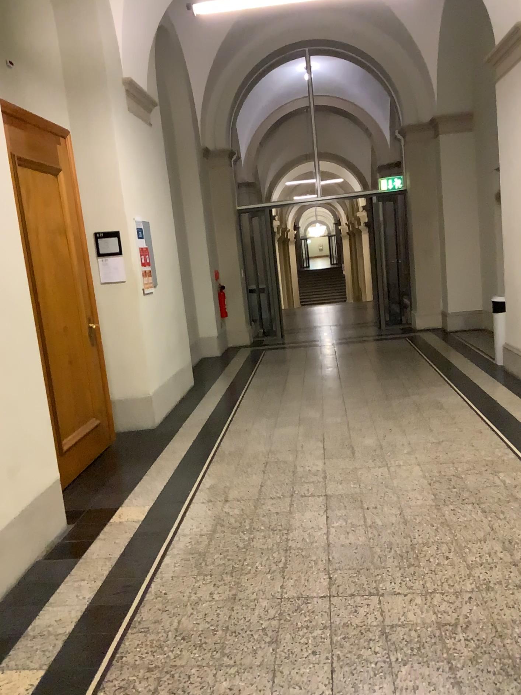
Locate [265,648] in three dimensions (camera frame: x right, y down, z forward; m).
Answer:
(0.02, 1.10, 2.17)

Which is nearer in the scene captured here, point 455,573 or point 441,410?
point 455,573

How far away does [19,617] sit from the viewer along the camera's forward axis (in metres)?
2.48

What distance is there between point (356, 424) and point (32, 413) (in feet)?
8.40

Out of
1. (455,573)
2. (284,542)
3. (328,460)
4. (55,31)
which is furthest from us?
(55,31)

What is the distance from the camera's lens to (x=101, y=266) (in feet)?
15.9

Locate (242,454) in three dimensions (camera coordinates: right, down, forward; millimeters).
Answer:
(-126, 772, 4253)

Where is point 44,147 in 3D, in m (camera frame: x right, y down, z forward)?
(-1.46, -1.35, 3.95)

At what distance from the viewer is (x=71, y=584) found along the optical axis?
271 cm

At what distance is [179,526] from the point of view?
321 centimetres

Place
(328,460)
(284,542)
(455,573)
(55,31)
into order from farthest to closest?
(55,31), (328,460), (284,542), (455,573)

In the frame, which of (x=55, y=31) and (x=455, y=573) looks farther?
(x=55, y=31)

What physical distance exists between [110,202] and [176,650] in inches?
146

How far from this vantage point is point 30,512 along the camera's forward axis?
2.96m

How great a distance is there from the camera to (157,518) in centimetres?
334

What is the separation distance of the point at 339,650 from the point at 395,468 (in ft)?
5.64

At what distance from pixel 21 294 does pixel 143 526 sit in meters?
1.41

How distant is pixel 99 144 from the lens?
16.3ft

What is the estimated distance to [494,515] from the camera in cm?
295

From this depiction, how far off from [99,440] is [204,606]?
230cm

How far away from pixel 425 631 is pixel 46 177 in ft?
11.6

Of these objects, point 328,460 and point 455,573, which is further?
point 328,460

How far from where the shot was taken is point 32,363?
9.88ft
